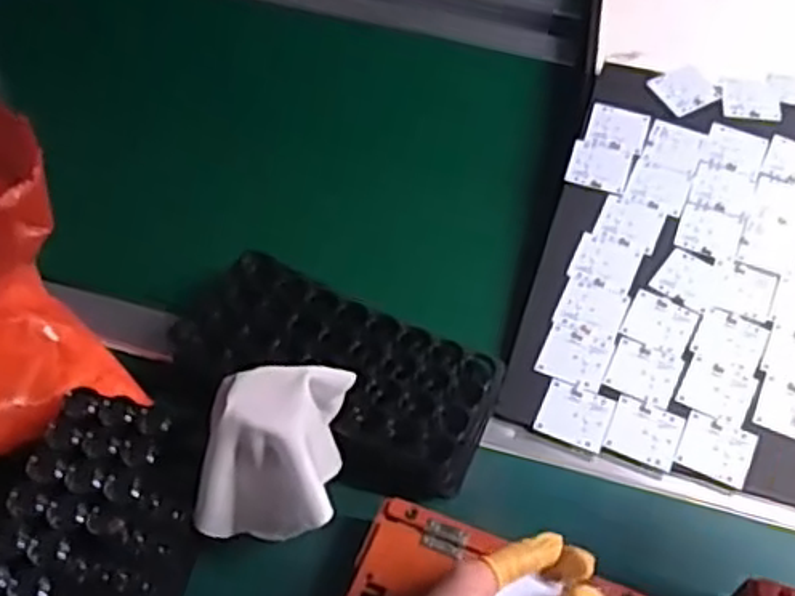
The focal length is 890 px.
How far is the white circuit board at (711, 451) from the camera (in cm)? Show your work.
Endpoints: (680, 440), (751, 463)
Physical span ≈ 5.2 cm
Span in the image = √((751 − 680)² + (463 − 440)²) = 75 px
Distance = focal length × physical span ÷ span in the image = 890 × 5.2 ÷ 75 = 61.7 cm
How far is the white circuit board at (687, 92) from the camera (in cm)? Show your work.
Endpoints: (659, 101), (711, 78)
Physical span ≈ 4.9 cm
Span in the image = √((711 − 659)² + (101 − 78)²) = 57 px
Distance = focal length × physical span ÷ span in the image = 890 × 4.9 ÷ 57 = 76.5 cm
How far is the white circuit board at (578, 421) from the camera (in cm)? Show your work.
Endpoints: (540, 403), (608, 428)
Physical span ≈ 5.1 cm
Span in the image = √((608 − 540)² + (428 − 403)²) = 72 px
Distance = focal length × physical span ÷ span in the image = 890 × 5.1 ÷ 72 = 63.0 cm
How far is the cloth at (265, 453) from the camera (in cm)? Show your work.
Endpoints: (274, 365), (274, 541)
Physical span ≈ 10.6 cm
Span in the image = 541 − 365 = 176 px
Distance = focal length × physical span ÷ span in the image = 890 × 10.6 ÷ 176 = 53.6 cm
